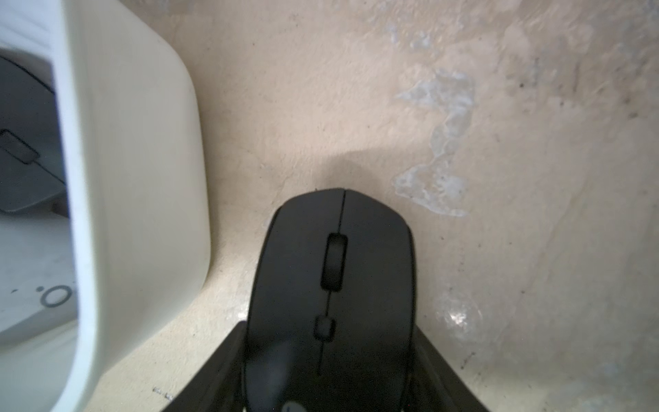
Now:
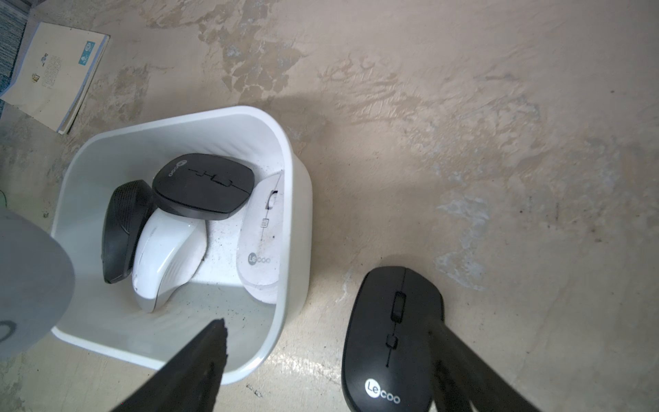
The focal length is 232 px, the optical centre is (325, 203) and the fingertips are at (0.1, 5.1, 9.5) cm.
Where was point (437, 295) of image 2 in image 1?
[403, 230]
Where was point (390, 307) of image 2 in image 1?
[320, 263]
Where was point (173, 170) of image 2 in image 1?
out of view
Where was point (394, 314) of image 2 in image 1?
[327, 277]
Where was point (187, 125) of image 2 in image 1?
out of view
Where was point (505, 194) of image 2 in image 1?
[499, 59]
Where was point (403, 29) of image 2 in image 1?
out of view
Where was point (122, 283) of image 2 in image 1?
out of view
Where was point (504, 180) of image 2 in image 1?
[497, 36]
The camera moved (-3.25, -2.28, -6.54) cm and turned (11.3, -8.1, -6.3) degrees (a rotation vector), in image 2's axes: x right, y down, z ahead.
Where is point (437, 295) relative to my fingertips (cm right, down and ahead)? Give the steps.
Same point in image 1: (403, 230)
Lens distortion: small
Without the rotation = (403, 230) rotated by (-11.3, 8.1, 6.3) degrees = (440, 293)
Disparity in x = 440 − 437 = 3 px, too small to triangulate
Depth by eye ≈ 15.1 cm
Right of the camera ≈ 7.3 cm
Down from the camera ≈ 5.6 cm
From the fingertips = (right, down, depth) − fingertips = (7.3, 5.6, 15.1) − (0.1, 5.1, 9.5) = (7.2, 0.5, 5.6) cm
Is that point where the fingertips would close? no
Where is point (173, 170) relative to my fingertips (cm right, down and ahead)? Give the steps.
Same point in image 1: out of view, so can't triangulate
Depth by eye ≈ 21.0 cm
Right of the camera ≈ -13.8 cm
Down from the camera ≈ -2.8 cm
From the fingertips = (right, down, depth) − fingertips = (-13.8, -2.8, 21.0) − (0.1, 5.1, 9.5) = (-13.9, -7.9, 11.5) cm
Is that point where the fingertips would close? no
